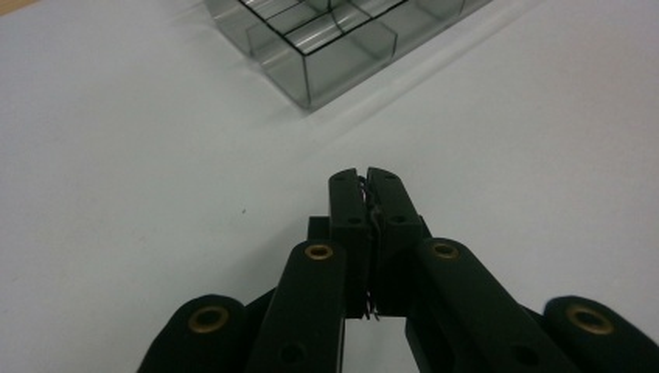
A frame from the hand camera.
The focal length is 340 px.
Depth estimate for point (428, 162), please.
The camera is 7.0 inches from point (428, 162).

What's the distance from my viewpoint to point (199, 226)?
Its depth is about 6.6 inches.

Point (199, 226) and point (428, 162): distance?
I get 4.8 inches.

